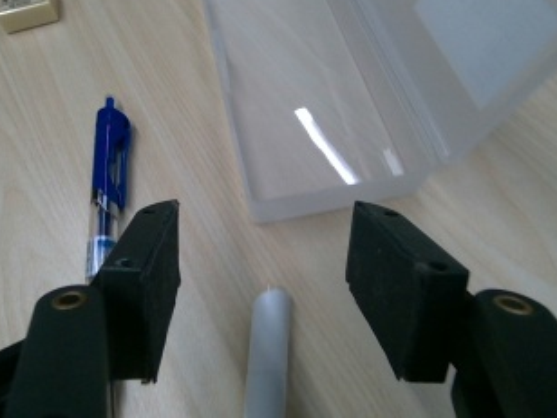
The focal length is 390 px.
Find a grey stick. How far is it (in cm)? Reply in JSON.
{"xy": [268, 344], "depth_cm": 12.9}
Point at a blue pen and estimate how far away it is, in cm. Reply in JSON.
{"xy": [111, 165], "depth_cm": 16.8}
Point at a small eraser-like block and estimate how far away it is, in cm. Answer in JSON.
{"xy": [28, 6], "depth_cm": 22.0}
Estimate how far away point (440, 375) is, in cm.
7.5
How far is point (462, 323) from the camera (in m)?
0.07
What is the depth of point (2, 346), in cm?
14.6
